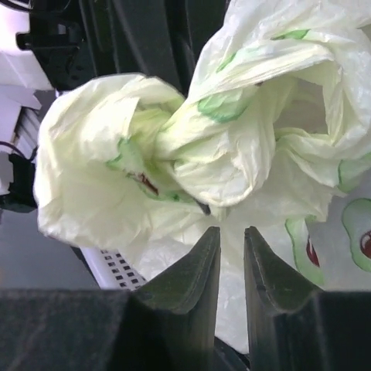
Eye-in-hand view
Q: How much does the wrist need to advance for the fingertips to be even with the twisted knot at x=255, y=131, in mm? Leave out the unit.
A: 23
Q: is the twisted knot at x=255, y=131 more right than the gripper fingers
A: yes
